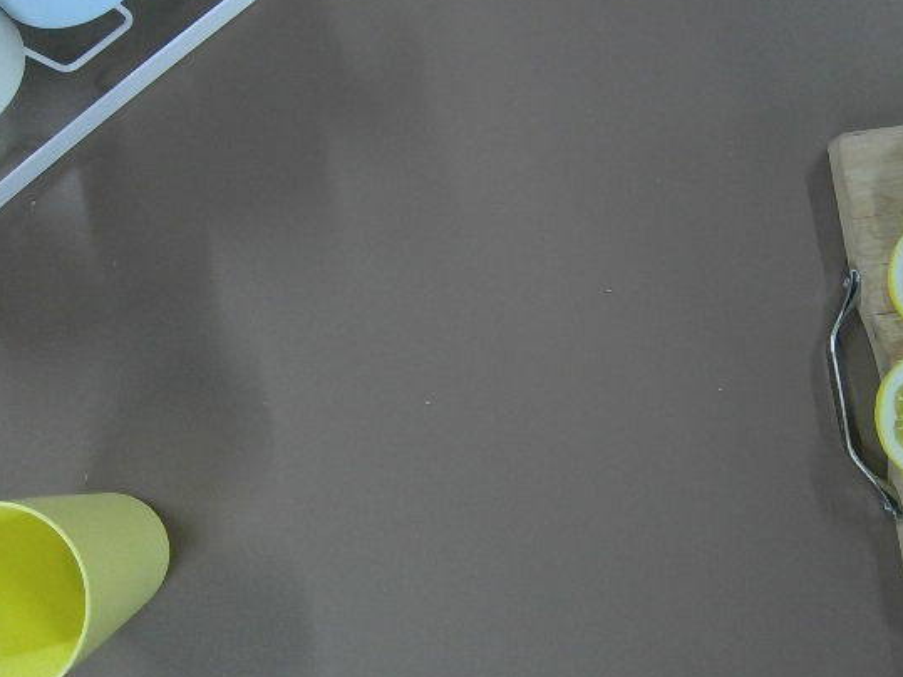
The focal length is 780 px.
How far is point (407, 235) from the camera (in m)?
0.374
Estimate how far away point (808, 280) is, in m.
0.366
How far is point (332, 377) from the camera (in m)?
0.369
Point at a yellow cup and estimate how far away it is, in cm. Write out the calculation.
Location: (64, 582)
Edge pixels: (83, 495), (83, 659)
Span in pixels = 659 − 495 = 164 px
Actual span ≈ 6.8 cm
Distance = focal length × actual span / span in pixels = 780 × 6.8 / 164 = 32.3 cm
